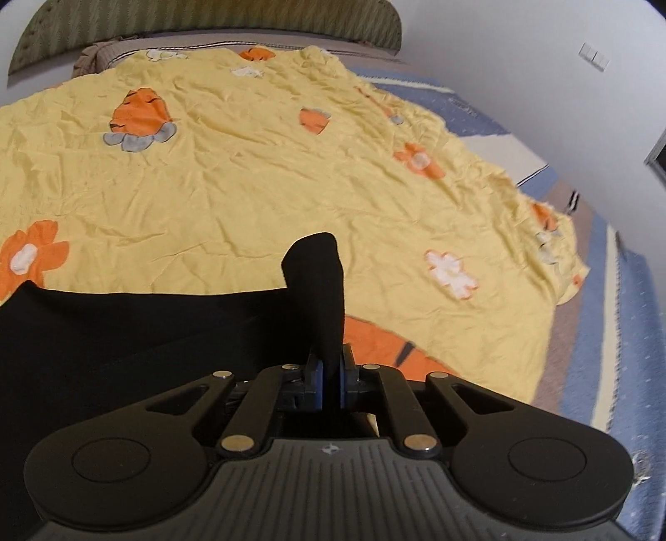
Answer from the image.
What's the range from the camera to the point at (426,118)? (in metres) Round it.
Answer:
0.64 metres.
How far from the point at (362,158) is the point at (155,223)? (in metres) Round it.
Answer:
0.29 metres.
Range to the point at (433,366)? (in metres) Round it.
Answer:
0.25 metres.
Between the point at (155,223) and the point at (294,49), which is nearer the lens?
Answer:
The point at (155,223).
